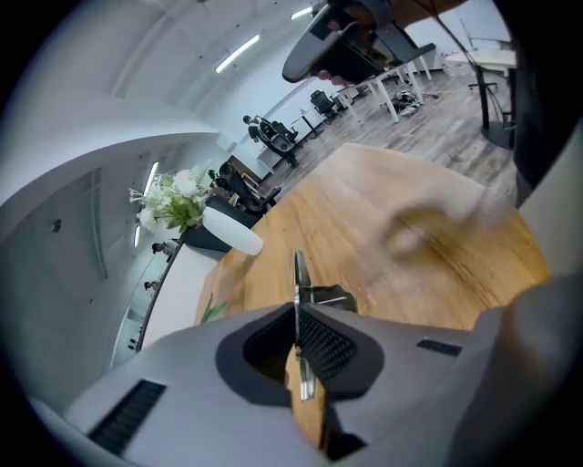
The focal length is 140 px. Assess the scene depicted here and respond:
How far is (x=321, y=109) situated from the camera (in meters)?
2.937

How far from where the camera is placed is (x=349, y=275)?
197 mm

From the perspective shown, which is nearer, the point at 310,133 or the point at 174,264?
the point at 174,264

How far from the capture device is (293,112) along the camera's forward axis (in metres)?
3.480

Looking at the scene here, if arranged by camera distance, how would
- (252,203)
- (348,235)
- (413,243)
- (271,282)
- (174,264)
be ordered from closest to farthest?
(413,243) < (348,235) < (271,282) < (174,264) < (252,203)

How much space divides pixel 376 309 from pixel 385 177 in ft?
0.815

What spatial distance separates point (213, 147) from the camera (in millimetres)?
3526

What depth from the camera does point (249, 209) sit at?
1788 millimetres

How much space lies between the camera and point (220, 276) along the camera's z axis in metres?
0.552

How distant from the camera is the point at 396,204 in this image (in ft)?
0.646

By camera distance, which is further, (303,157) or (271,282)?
(303,157)

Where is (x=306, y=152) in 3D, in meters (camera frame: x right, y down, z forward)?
(0.367, -2.075, 3.201)

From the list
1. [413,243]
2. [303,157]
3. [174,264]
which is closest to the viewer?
[413,243]

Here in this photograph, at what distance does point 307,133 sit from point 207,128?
2.954m

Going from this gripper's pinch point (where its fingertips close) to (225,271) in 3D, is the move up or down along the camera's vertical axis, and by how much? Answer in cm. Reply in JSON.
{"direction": "down", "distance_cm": 10.8}

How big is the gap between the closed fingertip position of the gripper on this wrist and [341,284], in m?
0.115

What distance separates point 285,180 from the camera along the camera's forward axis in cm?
311.9

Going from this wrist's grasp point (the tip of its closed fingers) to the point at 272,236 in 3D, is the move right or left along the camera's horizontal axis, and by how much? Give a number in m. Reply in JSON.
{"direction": "left", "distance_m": 0.068}

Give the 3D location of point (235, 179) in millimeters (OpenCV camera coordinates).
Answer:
(-721, -697, 1608)

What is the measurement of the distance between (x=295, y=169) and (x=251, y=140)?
202.5cm

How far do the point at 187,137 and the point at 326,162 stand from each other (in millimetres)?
2918

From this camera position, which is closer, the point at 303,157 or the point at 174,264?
the point at 174,264

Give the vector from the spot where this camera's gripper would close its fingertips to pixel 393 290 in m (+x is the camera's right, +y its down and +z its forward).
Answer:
(0.119, 0.018, 0.033)

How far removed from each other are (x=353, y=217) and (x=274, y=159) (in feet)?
15.531

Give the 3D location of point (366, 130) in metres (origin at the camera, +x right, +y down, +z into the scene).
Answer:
(1.256, -1.740, 1.828)

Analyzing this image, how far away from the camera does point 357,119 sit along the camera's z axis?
2.295m

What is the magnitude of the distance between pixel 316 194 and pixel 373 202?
0.179 m
